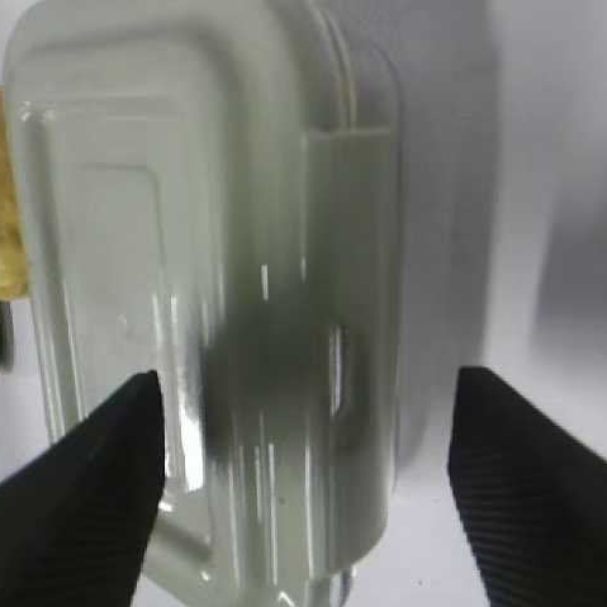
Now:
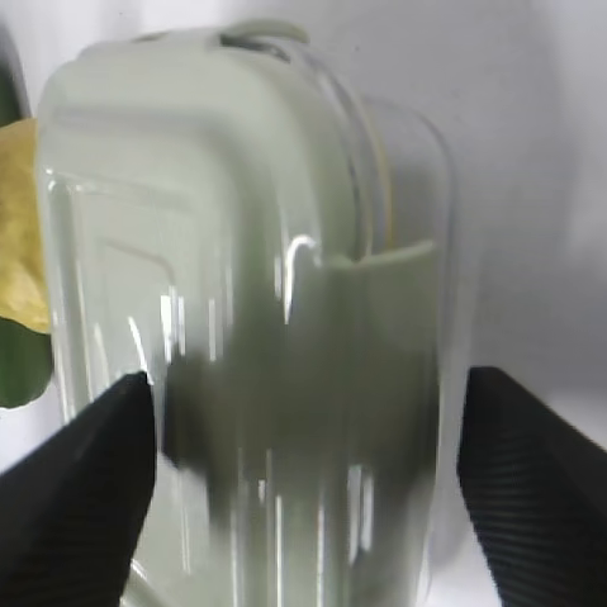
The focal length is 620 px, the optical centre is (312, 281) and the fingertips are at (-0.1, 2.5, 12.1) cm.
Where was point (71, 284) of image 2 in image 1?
[48, 217]
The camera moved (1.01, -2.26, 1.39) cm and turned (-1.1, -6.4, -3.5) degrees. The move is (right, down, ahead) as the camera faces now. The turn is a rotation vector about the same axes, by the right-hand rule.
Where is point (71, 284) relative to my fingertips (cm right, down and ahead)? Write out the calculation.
Same point in image 1: (48, 217)
Lens distortion: small
Without the rotation = (48, 217) rotated by (1.1, 6.4, 3.5) degrees = (130, 194)
Shift in y = 194 - 284 = -90 px
Pixels from centre = 194 - 281 = -87 px
Depth = (focal length · move down - pixels from centre · move ahead) / shift = (620 · (-2.26) - (-87) · 1.39) / (-90) = (-1401.2 - (-120.93)) / (-90) = -1280.27 / (-90) = 14.2 cm
Right of the camera = (x - centre x) · depth / focal length = (71 - 312) · 14.2 / 620 = -5.5 cm
Down from the camera = (y - centre y) · depth / focal length = (284 - 281) · 14.2 / 620 = 0.1 cm
Offset = (right, down, depth) - fingertips = (-5.5, 0.1, 14.2) - (-0.1, 2.5, 12.1) = (-5.4, -2.4, 2.1) cm
If I closed now, would that point be between the fingertips? no
